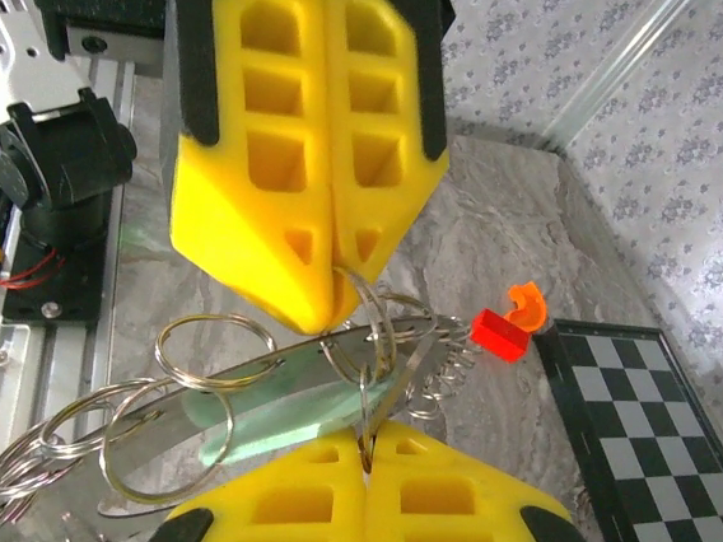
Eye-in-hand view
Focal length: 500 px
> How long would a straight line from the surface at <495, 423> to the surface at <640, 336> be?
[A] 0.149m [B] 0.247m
[B]
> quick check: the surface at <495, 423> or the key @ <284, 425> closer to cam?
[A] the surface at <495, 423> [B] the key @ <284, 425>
[B]
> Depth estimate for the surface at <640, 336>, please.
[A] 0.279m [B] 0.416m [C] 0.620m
[C]
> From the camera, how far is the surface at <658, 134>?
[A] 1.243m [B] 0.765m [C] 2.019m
[B]
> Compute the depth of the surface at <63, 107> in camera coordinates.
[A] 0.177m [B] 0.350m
[B]
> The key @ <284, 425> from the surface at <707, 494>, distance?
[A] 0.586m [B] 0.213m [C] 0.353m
[A]
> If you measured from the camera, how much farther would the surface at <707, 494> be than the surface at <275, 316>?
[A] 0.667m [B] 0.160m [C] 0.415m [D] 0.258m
[C]
